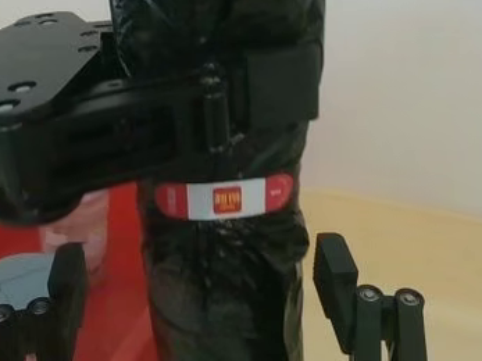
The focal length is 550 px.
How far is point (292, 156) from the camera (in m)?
0.14
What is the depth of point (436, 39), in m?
0.39
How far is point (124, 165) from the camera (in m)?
0.13
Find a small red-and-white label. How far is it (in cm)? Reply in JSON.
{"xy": [249, 197], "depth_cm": 15.1}
